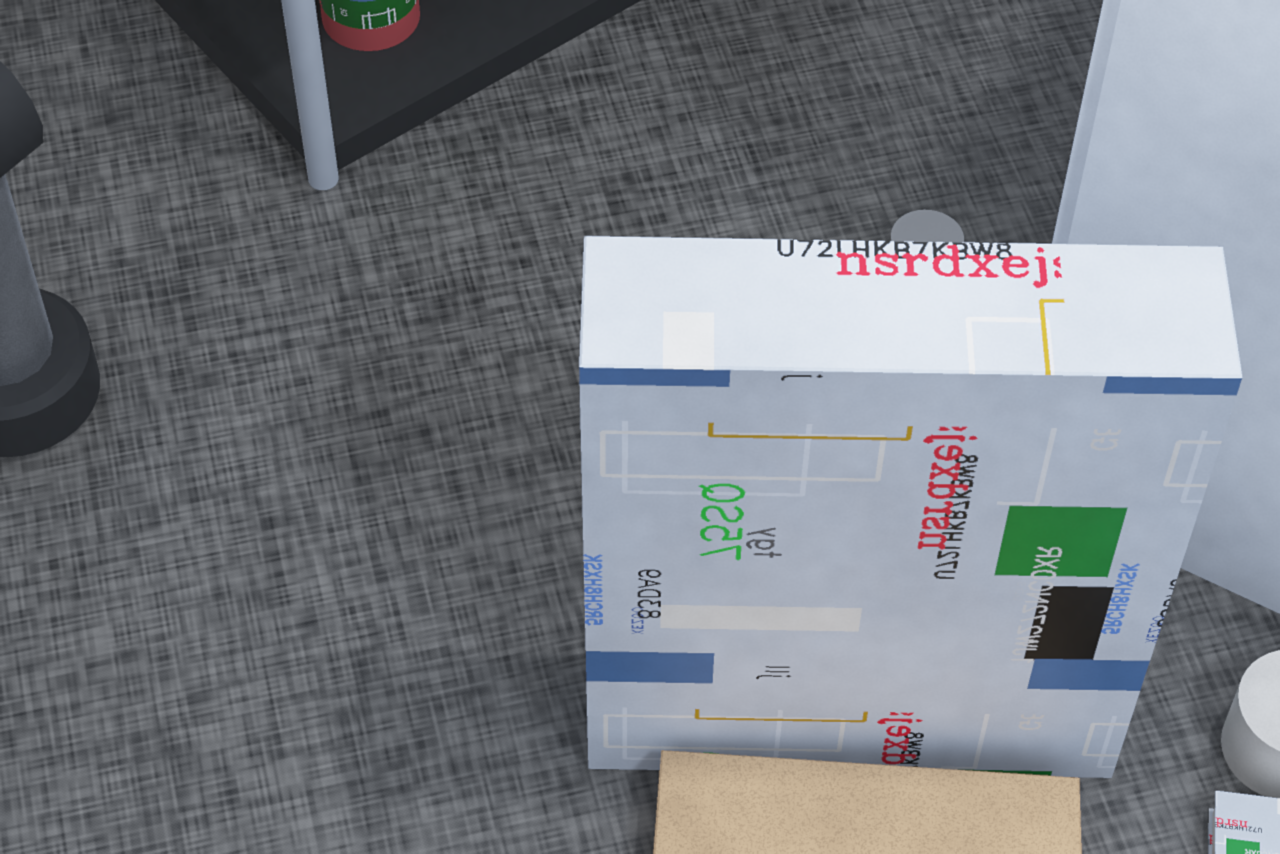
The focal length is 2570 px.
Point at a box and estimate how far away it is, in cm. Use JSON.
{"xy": [889, 493], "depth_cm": 87.5}
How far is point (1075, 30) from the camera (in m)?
1.282
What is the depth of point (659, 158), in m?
1.231
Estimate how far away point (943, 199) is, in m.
1.217
